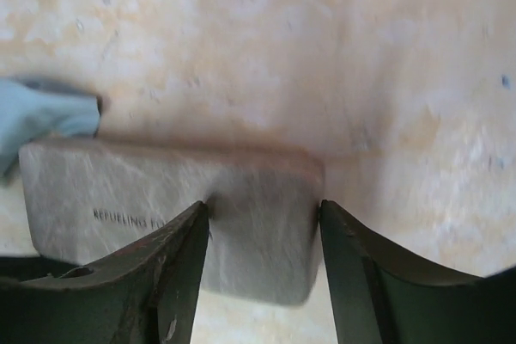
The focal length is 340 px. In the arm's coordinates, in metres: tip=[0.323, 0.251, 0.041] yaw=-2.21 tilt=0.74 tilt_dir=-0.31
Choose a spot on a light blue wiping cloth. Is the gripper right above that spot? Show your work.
Light blue wiping cloth: at (31, 113)
Going straight down, the gripper lands at: (266, 206)
Error right in the picture ≈ -0.139 m
Error up in the picture ≈ 0.038 m
Picture right, in the arm's axes = (cos(yaw), sin(yaw)) = (cos(-2.21), sin(-2.21)) = (-0.597, -0.803)
Picture up, in the arm's axes = (-sin(yaw), cos(yaw)) = (0.803, -0.597)
Move = error right × picture right + error up × picture up = -0.139 × (-0.597, -0.803) + 0.038 × (0.803, -0.597) = (0.113, 0.089) m
New position = tip + move = (0.323, 0.251) + (0.113, 0.089) = (0.436, 0.340) m
Length of the move = √(0.113² + 0.089²) = 0.144 m
Lined up (within 0.02 m)? 0.144 ≥ 0.02, so no
